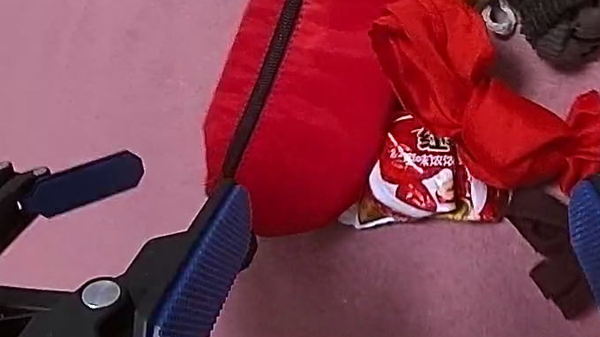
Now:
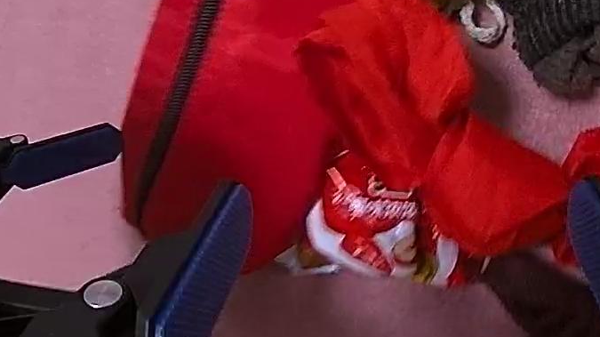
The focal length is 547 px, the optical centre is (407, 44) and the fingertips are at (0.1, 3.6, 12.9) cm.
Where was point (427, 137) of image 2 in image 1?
[462, 91]
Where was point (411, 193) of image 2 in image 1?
[449, 144]
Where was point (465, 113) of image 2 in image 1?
[489, 76]
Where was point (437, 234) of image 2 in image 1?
[470, 178]
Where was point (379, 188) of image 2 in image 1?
[425, 144]
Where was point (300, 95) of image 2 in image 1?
[365, 75]
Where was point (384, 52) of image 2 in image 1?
[431, 30]
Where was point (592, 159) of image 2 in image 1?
[585, 114]
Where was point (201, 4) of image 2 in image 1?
[283, 12]
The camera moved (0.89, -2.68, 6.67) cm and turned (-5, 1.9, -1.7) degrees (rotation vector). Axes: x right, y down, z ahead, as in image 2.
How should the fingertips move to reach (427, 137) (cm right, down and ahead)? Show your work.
In image 1: (462, 91)
Lens distortion: small
Without the rotation = (462, 91) rotated by (5, -1.9, 1.7) degrees = (443, 44)
Disparity in y = 44 − 137 = -93 px
Pixels from centre = 44 − 44 = 0 px
Depth = (focal length × move down − pixels from centre × move ahead) ÷ disparity = (547 × (-2.68) − 0 × 6.67) ÷ (-93) = (-1465.96 − 0) ÷ (-93) = -1465.96 ÷ (-93) = 15.8 cm
Right of the camera = (x − centre x) × depth ÷ focal length = (427 − 407) × 15.8 ÷ 547 = 0.6 cm
Down from the camera = (y − centre y) × depth ÷ focal length = (137 − 44) × 15.8 ÷ 547 = 2.7 cm
Offset = (right, down, depth) − fingertips = (0.6, 2.7, 15.8) − (0.1, 3.6, 12.9) = (0.5, -0.9, 2.9) cm
Between the fingers? no
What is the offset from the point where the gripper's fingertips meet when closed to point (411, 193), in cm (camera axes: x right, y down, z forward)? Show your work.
In image 1: (449, 144)
Lens distortion: small
Without the rotation = (449, 144) rotated by (5, -1.9, 1.7) degrees = (428, 96)
Disparity in y = 96 − 193 = -97 px
Pixels from centre = 96 − 44 = 52 px
Depth = (focal length × move down − pixels from centre × move ahead) ÷ disparity = (547 × (-2.68) − 52 × 6.67) ÷ (-97) = (-1465.96 − 346.84) ÷ (-97) = -1812.8 ÷ (-97) = 18.7 cm
Right of the camera = (x − centre x) × depth ÷ focal length = (411 − 407) × 18.7 ÷ 547 = 0.1 cm
Down from the camera = (y − centre y) × depth ÷ focal length = (193 − 44) × 18.7 ÷ 547 = 5.1 cm
Offset = (right, down, depth) − fingertips = (0.1, 5.1, 18.7) − (0.1, 3.6, 12.9) = (0.0, 1.5, 5.8) cm
Between the fingers? no
